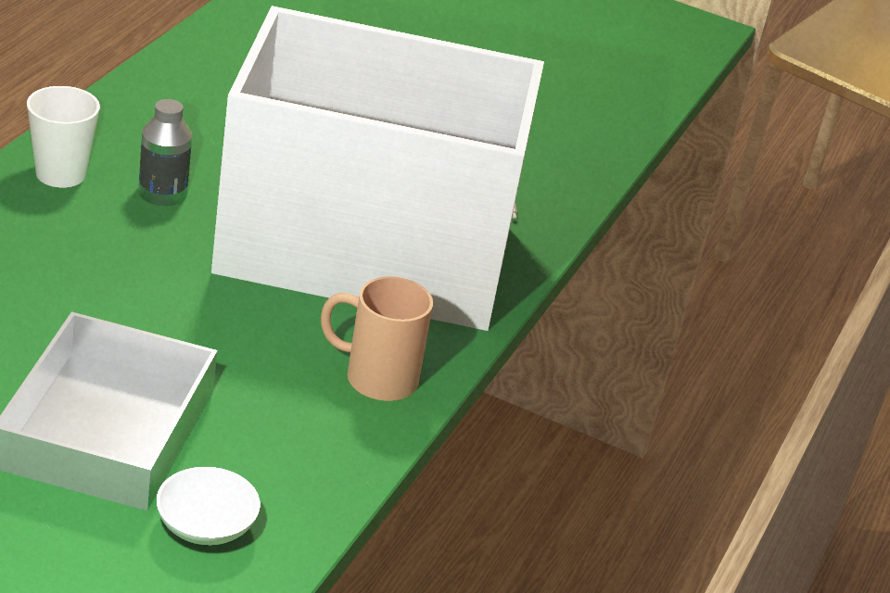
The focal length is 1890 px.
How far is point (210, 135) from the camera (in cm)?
222.3
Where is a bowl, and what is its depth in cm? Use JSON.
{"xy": [208, 505], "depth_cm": 171.6}
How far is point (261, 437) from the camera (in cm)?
180.7
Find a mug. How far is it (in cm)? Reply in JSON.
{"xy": [384, 336], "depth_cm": 183.3}
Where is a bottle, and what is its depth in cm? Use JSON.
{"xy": [165, 156], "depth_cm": 205.4}
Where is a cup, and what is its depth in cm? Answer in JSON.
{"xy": [62, 133], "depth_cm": 203.9}
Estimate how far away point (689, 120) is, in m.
2.455
